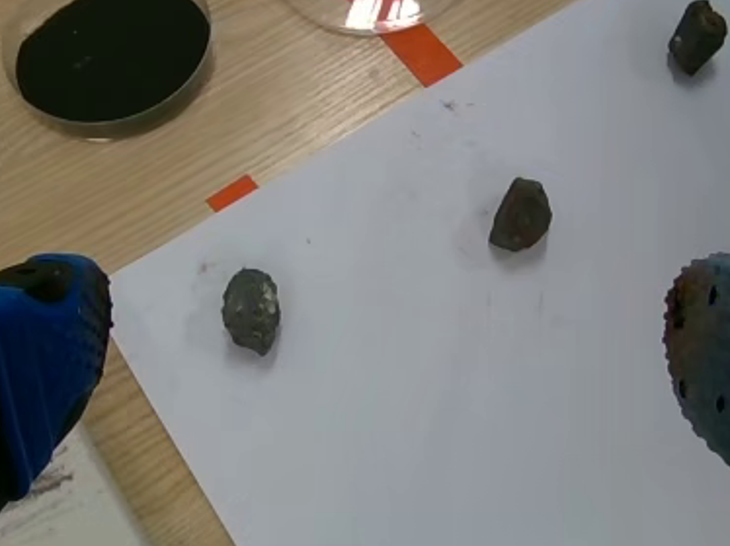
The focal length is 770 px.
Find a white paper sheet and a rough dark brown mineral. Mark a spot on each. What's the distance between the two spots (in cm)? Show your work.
White paper sheet: at (467, 494), depth ≈ 25.2 cm
Rough dark brown mineral: at (250, 299), depth ≈ 26.0 cm
Gap in the image plane ≈ 9.6 cm
Depth gap = 26.0 - 25.2 = 0.8 cm
Distance = √(gap in the image plane² + depth gap²) = √(9.6² + 0.8²) = 9.6 cm
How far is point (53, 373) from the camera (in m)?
0.098
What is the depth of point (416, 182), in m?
0.297
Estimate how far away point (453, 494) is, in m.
0.252
